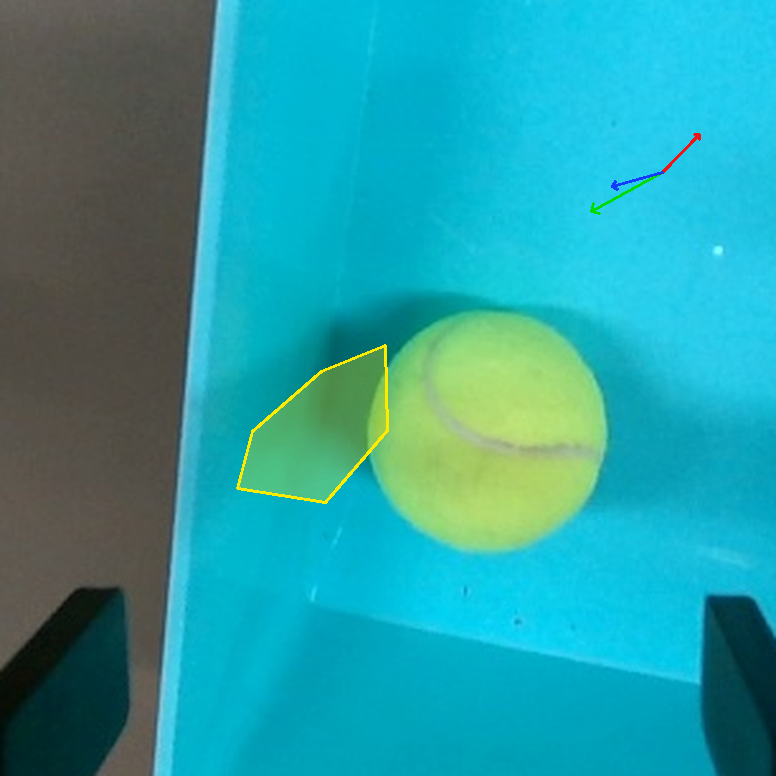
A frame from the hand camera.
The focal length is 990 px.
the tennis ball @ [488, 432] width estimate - 6.4 centimeters
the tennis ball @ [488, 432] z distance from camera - 24.8 centimeters
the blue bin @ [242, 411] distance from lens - 23.4 centimeters
